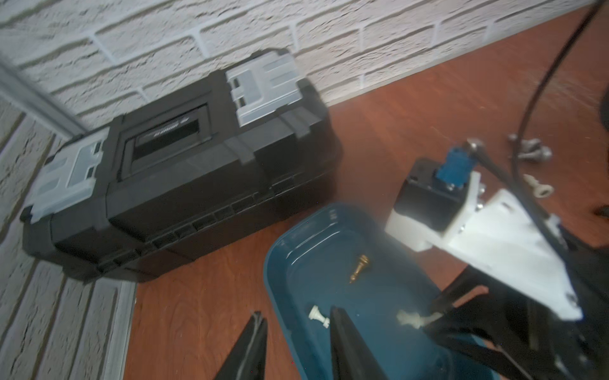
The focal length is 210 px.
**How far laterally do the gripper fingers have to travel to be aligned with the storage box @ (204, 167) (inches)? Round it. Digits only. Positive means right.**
-4

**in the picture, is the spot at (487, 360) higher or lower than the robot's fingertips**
lower

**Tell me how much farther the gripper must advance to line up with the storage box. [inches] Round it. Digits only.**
7

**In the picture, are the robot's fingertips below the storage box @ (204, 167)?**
yes

